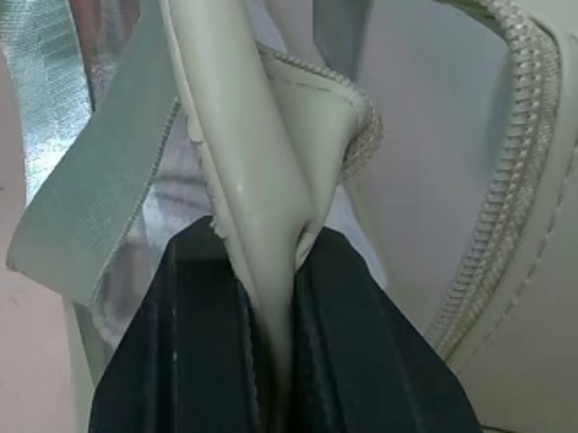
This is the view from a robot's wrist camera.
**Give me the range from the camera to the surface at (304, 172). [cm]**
8.2

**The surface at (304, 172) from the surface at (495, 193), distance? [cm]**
2.3

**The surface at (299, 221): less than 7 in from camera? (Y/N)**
Y

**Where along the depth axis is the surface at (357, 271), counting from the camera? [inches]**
3.2

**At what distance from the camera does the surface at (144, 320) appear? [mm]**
69

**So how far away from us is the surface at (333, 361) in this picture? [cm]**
6.7

